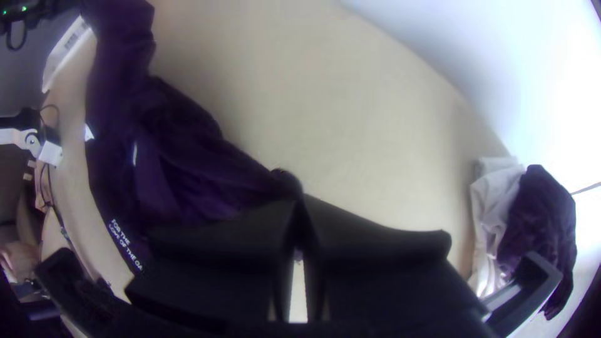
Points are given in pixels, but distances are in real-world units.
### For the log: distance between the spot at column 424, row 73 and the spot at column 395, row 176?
21.9 cm

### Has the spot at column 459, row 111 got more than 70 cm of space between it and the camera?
no

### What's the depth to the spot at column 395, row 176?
28.6 cm

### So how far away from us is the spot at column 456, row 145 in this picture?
31.0 cm

